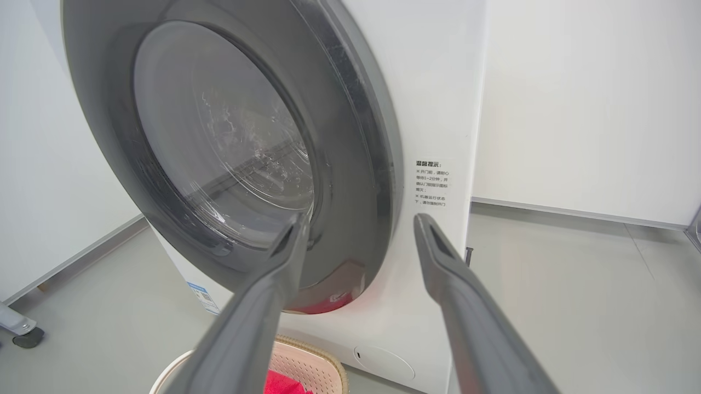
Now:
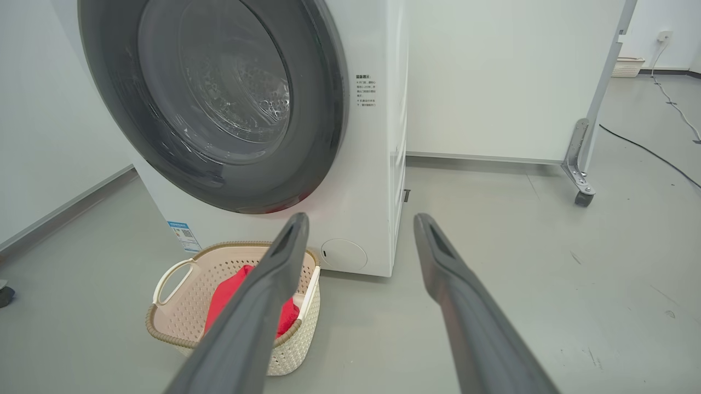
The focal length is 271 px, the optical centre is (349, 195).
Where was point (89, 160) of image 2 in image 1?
hidden
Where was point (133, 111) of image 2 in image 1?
[137, 175]
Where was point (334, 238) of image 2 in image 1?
[372, 345]
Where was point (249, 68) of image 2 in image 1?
[266, 131]
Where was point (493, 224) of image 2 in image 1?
[590, 316]
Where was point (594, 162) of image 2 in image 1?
out of view
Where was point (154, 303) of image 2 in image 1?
out of view
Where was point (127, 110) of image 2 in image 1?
[129, 174]
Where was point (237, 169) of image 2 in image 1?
[250, 253]
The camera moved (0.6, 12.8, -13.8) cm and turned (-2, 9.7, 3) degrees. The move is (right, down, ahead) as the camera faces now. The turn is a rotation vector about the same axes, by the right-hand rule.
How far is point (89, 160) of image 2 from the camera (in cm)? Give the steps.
Same point in image 1: hidden, so can't triangulate
Estimated depth ≈ 95.3 cm
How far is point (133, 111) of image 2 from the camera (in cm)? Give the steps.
Same point in image 1: (137, 175)
Lens distortion: small
Without the rotation = (137, 175) rotated by (2, -9.7, -3) degrees = (49, 176)
Shift in x = 49 − 133 = -84 px
Pixels from centre = 49 − 349 = -300 px
Depth = (focal length × move right − pixels from centre × move ahead) ÷ shift = (271 × 0.6 − (-300) × (-13.8)) ÷ (-84) = (162.6 − 4140) ÷ (-84) = -3977.4 ÷ (-84) = 47.4 cm
